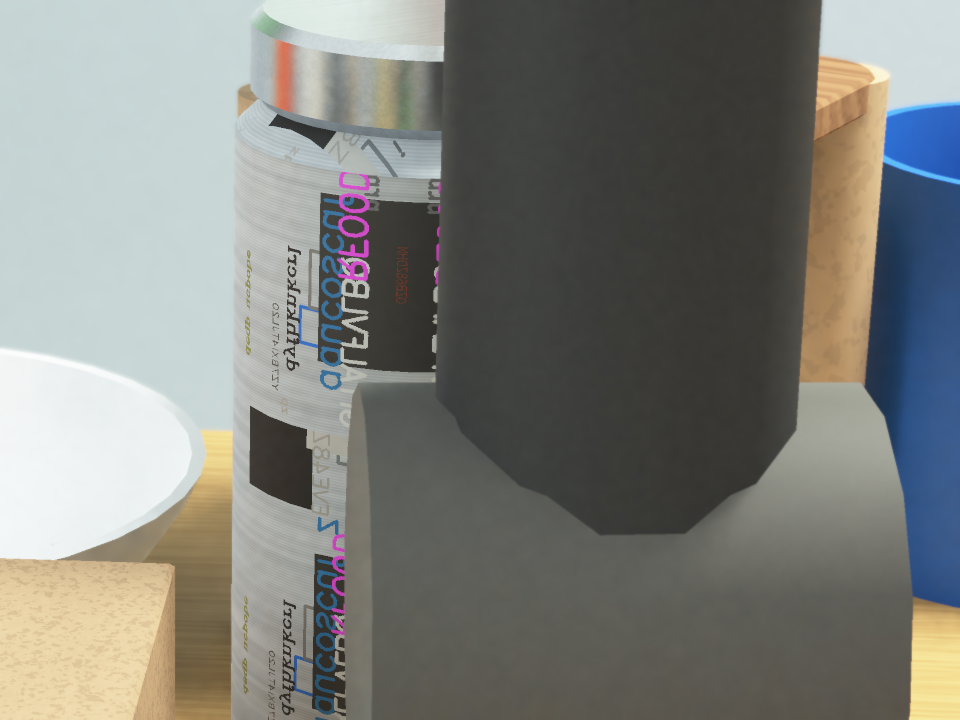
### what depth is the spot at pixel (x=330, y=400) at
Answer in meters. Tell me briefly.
Roughly 0.46 m from the viewpoint.

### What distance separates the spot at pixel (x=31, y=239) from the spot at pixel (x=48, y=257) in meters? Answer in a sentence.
It's about 0.07 m.

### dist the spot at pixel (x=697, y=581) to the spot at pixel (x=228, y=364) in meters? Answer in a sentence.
I'd say 2.42 m.

